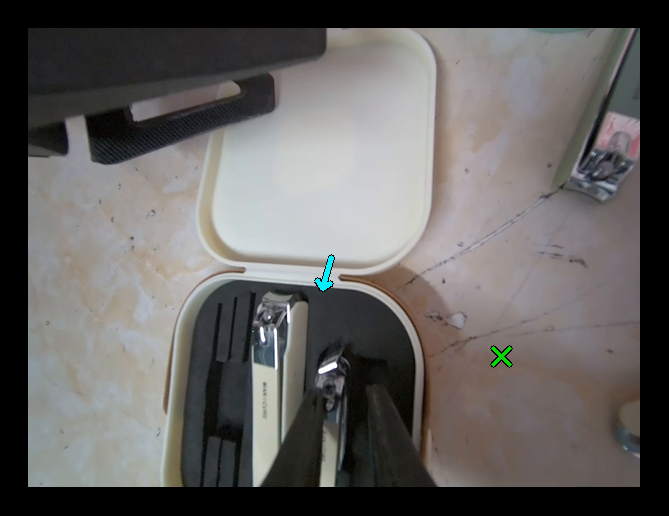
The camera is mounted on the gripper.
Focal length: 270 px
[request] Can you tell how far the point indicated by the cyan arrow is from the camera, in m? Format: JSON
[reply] {"answer_m": 0.109}
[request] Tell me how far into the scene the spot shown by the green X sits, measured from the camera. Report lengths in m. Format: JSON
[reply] {"answer_m": 0.104}
